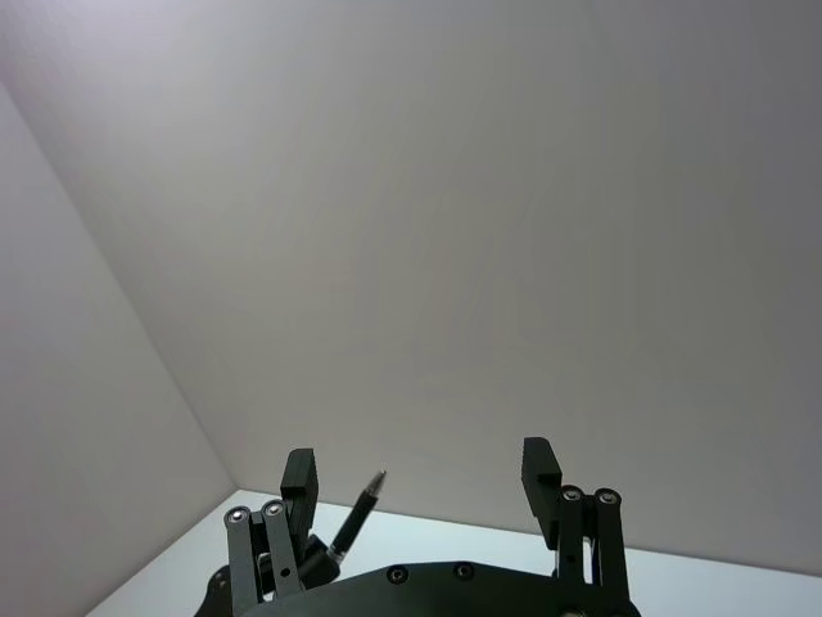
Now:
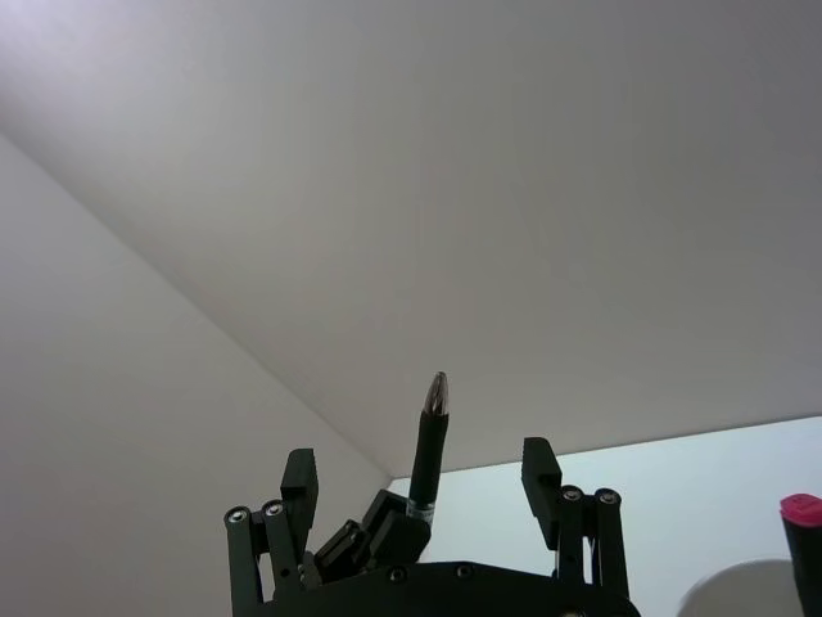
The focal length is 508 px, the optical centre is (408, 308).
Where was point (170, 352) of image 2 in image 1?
[69, 293]
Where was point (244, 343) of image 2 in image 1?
[149, 310]
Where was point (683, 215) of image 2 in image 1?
[570, 370]
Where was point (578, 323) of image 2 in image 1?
[464, 415]
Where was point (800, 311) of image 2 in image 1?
[621, 468]
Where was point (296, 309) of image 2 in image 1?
[220, 303]
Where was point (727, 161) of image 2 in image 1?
[610, 348]
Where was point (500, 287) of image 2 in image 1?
[414, 363]
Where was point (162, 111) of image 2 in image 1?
[174, 87]
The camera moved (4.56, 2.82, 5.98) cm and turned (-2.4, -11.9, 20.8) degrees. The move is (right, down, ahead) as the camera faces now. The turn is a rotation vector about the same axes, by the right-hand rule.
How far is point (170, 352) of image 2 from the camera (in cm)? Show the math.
Same point in image 1: (69, 293)
Lens distortion: small
With the camera's turn undone = (69, 293) rotated by (2.4, 11.9, -20.8) degrees = (214, 366)
Disparity in x = 214 - 170 = 44 px
Pixels from centre = 214 - 408 = -194 px
Depth = (focal length · move right - pixels from centre · move ahead) / disparity = (508 · 4.56 - (-194) · 5.98) / 44 = (2316.48 - (-1160.12)) / 44 = 3476.6 / 44 = 79.0 cm
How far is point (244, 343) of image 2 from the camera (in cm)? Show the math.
Same point in image 1: (149, 310)
Lens distortion: small
With the camera's turn undone = (149, 310) rotated by (2.4, 11.9, -20.8) degrees = (281, 356)
Disparity in x = 281 - 244 = 37 px
Pixels from centre = 281 - 408 = -127 px
Depth = (focal length · move right - pixels from centre · move ahead) / disparity = (508 · 4.56 - (-127) · 5.98) / 37 = (2316.48 - (-759.46)) / 37 = 3075.94 / 37 = 83.1 cm
